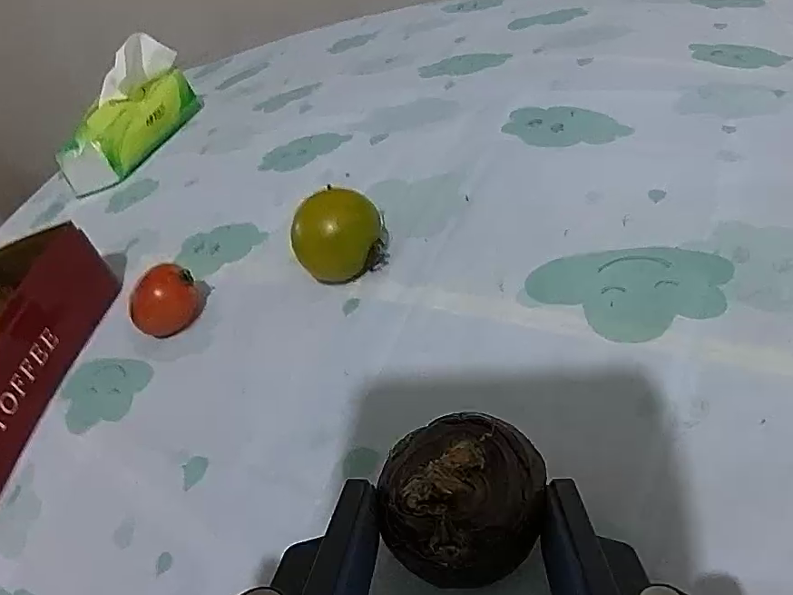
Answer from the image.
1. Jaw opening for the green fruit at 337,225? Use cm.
I'd estimate 3.6cm.
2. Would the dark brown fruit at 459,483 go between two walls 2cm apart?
Nope.
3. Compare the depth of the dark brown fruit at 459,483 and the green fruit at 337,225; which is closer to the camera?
The dark brown fruit is nearer.
